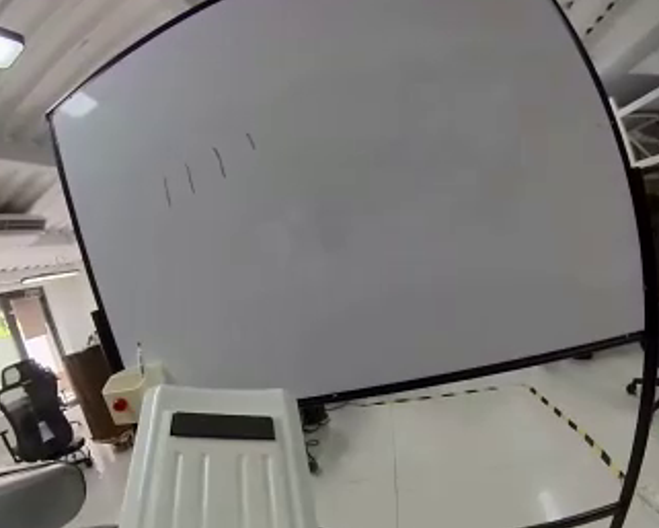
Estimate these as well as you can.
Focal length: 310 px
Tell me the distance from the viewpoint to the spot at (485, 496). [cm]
approximately 44.3 cm
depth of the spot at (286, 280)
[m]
approximately 0.578 m
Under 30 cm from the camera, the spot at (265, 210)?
no
